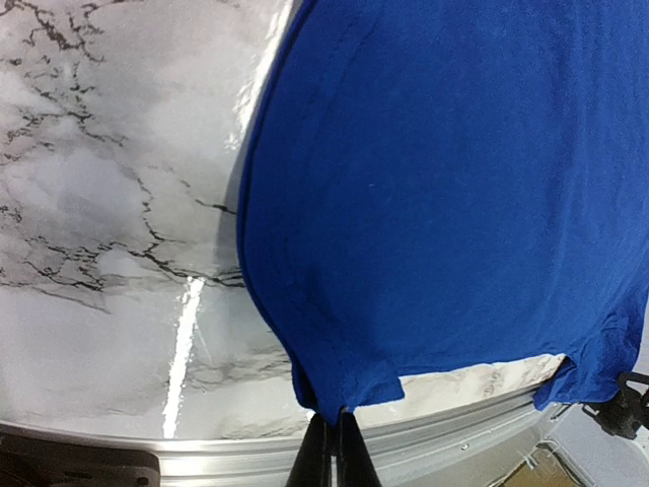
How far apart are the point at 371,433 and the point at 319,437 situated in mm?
151

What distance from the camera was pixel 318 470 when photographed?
0.208 feet

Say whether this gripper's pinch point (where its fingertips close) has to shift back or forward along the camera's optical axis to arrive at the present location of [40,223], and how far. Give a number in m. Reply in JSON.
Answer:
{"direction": "back", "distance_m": 0.018}

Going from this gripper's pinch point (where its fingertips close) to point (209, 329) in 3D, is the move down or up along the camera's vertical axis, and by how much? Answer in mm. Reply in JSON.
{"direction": "up", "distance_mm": 25}

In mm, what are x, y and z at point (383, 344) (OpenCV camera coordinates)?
(25, 44, 156)

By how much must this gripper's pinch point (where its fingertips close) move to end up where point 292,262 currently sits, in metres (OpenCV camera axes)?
(-0.014, -0.049, 0.023)

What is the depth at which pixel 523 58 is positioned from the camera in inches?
4.48

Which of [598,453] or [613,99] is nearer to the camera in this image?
[613,99]

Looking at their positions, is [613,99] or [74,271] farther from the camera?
[613,99]

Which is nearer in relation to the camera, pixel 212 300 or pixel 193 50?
pixel 193 50

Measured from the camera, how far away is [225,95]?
0.274 feet

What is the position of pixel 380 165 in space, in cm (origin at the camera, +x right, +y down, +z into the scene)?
(1.7, -2.8, 11.2)

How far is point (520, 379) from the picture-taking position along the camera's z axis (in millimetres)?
285

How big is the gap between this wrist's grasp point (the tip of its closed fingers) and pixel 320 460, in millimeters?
26

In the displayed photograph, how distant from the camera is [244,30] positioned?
0.077 meters

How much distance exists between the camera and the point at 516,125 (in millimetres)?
129

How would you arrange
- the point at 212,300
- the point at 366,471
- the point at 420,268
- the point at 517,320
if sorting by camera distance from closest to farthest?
1. the point at 366,471
2. the point at 212,300
3. the point at 420,268
4. the point at 517,320

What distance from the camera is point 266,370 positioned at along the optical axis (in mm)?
136

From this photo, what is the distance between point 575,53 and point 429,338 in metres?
0.169

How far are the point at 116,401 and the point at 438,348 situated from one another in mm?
161

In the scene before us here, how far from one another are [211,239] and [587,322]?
37.5cm

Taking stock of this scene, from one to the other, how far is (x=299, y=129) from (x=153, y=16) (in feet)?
0.174

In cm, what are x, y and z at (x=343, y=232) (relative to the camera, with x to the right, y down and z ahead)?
(0.4, -0.6, 11.9)

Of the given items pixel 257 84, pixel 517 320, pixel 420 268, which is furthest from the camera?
pixel 517 320

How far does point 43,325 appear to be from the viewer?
0.087m

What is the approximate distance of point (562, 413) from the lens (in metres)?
0.557

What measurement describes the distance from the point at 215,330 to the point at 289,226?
4.7cm
